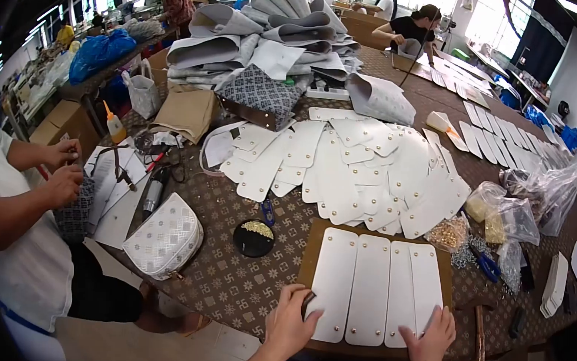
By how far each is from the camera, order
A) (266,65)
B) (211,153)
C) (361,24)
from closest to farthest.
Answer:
(211,153)
(266,65)
(361,24)

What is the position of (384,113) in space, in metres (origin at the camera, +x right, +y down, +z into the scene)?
(0.359, -0.254, 0.781)

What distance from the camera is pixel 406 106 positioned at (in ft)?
2.605

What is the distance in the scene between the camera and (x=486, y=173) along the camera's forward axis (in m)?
0.696

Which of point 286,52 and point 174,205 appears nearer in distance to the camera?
point 174,205

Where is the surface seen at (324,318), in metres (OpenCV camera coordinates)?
(0.065, 0.288, 0.406)

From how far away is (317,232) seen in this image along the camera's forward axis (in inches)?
21.11

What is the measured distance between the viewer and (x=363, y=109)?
2.627ft

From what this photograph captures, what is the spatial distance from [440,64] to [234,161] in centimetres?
244.5

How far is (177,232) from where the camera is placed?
0.454m

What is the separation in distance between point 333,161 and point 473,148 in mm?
743

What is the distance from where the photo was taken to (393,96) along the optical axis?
2.576 ft

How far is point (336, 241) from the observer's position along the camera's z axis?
1.716 feet

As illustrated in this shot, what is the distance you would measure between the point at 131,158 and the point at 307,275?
2.219ft

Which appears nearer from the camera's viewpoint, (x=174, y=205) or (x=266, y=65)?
(x=174, y=205)

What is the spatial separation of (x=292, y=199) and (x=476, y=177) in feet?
2.384

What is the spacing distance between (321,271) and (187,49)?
0.955 m

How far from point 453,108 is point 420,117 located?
1.075 ft

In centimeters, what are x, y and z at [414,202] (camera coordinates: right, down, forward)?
(31.7, 5.8, 51.1)

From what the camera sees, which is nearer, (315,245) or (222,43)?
(315,245)

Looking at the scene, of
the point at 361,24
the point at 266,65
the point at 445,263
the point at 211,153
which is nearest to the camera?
the point at 445,263

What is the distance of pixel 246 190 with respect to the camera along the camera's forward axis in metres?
0.611

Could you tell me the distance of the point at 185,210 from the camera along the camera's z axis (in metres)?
0.486
